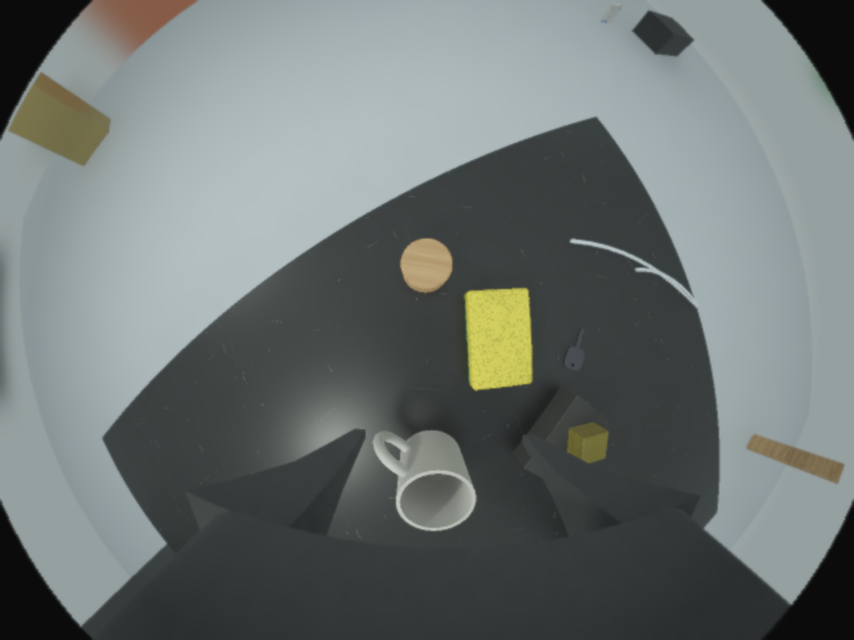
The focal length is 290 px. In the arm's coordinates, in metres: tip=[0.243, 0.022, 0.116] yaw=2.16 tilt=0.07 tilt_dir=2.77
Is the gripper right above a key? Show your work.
Key: at (574, 354)
Where the gripper would land: (428, 374)
Error right in the picture ≈ 0.163 m
Error up in the picture ≈ 0.024 m
Picture right, in the arm's axes = (cos(yaw), sin(yaw)) = (cos(2.16), sin(2.16)) = (-0.556, 0.831)
Picture up, in the arm's axes = (-sin(yaw), cos(yaw)) = (-0.831, -0.556)
Move = error right × picture right + error up × picture up = 0.163 × (-0.556, 0.831) + 0.024 × (-0.831, -0.556) = (-0.111, 0.122) m
Goal = tip + move = (0.243, 0.022) + (-0.111, 0.122) = (0.132, 0.144) m
Distance to move = √((-0.111)² + 0.122²) = 0.165 m
Lined up (within 0.02 m)? 0.165 ≥ 0.02, so no
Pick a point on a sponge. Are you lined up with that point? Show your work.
Sponge: at (498, 338)
Where the gripper would land: (428, 374)
Error right in the picture ≈ 0.062 m
Error up in the picture ≈ 0.041 m
Picture right, in the arm's axes = (cos(yaw), sin(yaw)) = (cos(2.16), sin(2.16)) = (-0.556, 0.831)
Picture up, in the arm's axes = (-sin(yaw), cos(yaw)) = (-0.831, -0.556)
Move = error right × picture right + error up × picture up = 0.062 × (-0.556, 0.831) + 0.041 × (-0.831, -0.556) = (-0.069, 0.029) m
Goal = tip + move = (0.243, 0.022) + (-0.069, 0.029) = (0.174, 0.051) m
Distance to move = √((-0.069)² + 0.029²) = 0.075 m
Lined up (within 0.02 m)? 0.075 ≥ 0.02, so no
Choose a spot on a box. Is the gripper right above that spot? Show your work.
Box: at (559, 423)
Where the gripper would land: (428, 374)
Error right in the picture ≈ 0.133 m
Error up in the picture ≈ -0.043 m
Picture right, in the arm's axes = (cos(yaw), sin(yaw)) = (cos(2.16), sin(2.16)) = (-0.556, 0.831)
Picture up, in the arm's axes = (-sin(yaw), cos(yaw)) = (-0.831, -0.556)
Move = error right × picture right + error up × picture up = 0.133 × (-0.556, 0.831) + (-0.043) × (-0.831, -0.556) = (-0.038, 0.134) m
Goal = tip + move = (0.243, 0.022) + (-0.038, 0.134) = (0.205, 0.156) m
Distance to move = √((-0.038)² + 0.134²) = 0.139 m
Lined up (within 0.02 m)? 0.139 ≥ 0.02, so no
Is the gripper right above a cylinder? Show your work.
Cylinder: at (426, 264)
Where the gripper would land: (428, 374)
Error right in the picture ≈ -0.009 m
Error up in the picture ≈ 0.103 m
Picture right, in the arm's axes = (cos(yaw), sin(yaw)) = (cos(2.16), sin(2.16)) = (-0.556, 0.831)
Picture up, in the arm's axes = (-sin(yaw), cos(yaw)) = (-0.831, -0.556)
Move = error right × picture right + error up × picture up = -0.009 × (-0.556, 0.831) + 0.103 × (-0.831, -0.556) = (-0.081, -0.065) m
Goal = tip + move = (0.243, 0.022) + (-0.081, -0.065) = (0.162, -0.043) m
Distance to move = √((-0.081)² + (-0.065)²) = 0.104 m
Lined up (within 0.02 m)? 0.104 ≥ 0.02, so no
